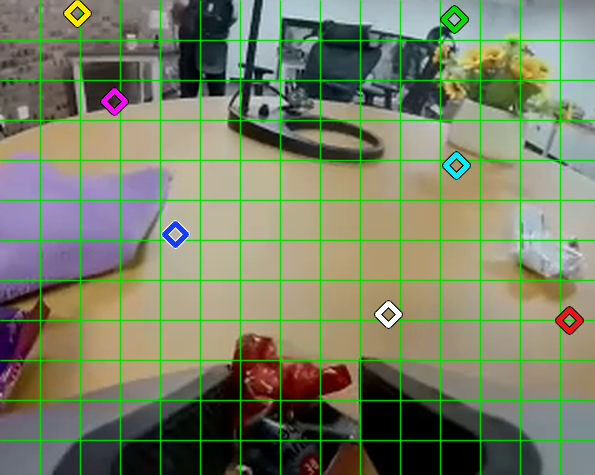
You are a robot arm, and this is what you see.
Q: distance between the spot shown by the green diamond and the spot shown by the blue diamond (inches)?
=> 246.5
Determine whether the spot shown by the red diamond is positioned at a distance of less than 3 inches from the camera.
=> no
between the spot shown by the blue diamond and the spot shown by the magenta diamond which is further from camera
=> spot shown by the magenta diamond
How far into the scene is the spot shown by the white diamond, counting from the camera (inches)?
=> 6.1
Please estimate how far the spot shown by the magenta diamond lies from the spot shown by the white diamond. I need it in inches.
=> 141.9
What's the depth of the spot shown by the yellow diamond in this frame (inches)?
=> 74.5
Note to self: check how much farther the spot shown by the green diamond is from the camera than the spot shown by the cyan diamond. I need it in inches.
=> 155.1
